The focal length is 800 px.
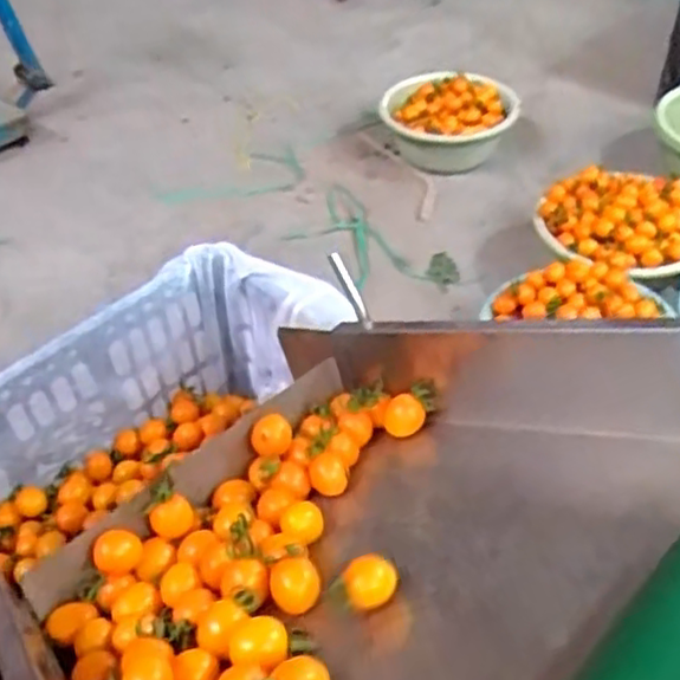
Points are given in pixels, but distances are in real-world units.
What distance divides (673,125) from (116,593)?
1.391m

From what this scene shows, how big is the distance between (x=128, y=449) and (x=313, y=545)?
0.458 m

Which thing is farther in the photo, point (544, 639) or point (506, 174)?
point (506, 174)

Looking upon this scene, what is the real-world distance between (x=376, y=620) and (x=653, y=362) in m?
0.228

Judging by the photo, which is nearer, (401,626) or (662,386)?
(401,626)

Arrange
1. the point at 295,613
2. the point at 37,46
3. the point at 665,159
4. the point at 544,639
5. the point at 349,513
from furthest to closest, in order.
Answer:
the point at 37,46
the point at 665,159
the point at 349,513
the point at 295,613
the point at 544,639

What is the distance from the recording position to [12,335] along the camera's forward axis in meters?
1.355

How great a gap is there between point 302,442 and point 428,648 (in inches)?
8.38

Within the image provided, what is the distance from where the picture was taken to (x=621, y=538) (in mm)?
454

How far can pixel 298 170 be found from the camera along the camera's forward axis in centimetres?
160.5

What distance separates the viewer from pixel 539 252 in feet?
4.148

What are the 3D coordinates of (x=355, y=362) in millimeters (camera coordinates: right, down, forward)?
(13, 19, 667)

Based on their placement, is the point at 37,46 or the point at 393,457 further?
the point at 37,46

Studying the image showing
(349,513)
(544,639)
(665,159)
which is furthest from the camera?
(665,159)

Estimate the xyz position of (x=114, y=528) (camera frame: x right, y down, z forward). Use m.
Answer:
(-0.154, 0.128, 0.541)

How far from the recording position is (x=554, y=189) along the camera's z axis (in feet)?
4.091

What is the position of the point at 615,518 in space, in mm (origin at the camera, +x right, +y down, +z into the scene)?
(163, 106, 472)

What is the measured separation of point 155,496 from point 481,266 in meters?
0.874

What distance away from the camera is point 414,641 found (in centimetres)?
43.0

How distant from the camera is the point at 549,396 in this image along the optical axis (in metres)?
0.550

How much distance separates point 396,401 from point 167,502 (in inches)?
7.51

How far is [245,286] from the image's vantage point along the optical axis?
895mm

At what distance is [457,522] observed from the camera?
1.661 ft
